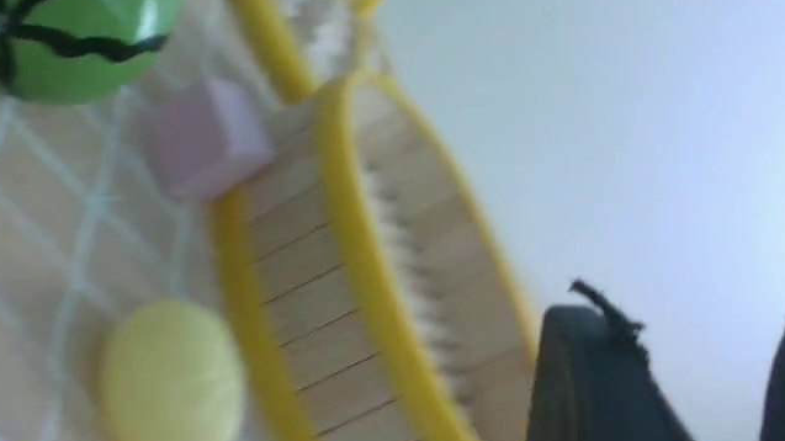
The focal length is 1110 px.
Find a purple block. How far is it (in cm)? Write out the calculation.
Location: (212, 148)
Opposite edges: (177, 94), (231, 187)
Size in pixels = √((231 − 177)² + (187 − 94)²) = 108 px
Real size ≈ 4.3 cm
Distance = focal length × real size / size in pixels = 1110 × 4.3 / 108 = 44.2 cm
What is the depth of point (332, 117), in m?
0.462
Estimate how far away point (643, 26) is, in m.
0.816
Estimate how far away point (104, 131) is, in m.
0.400
